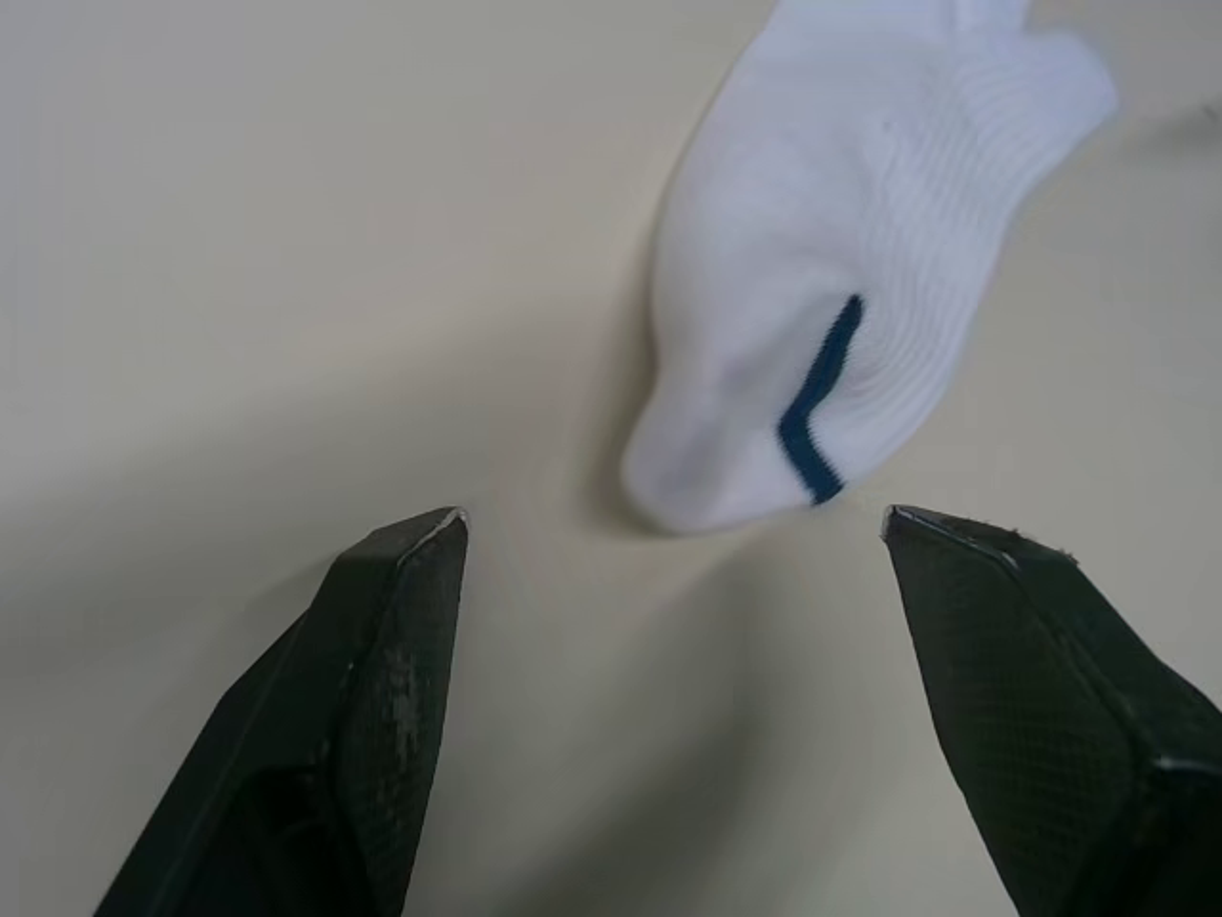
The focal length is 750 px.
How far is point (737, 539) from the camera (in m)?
0.125
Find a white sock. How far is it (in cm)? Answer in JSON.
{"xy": [867, 153], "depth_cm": 17.6}
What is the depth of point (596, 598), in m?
0.114
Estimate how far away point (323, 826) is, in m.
0.059
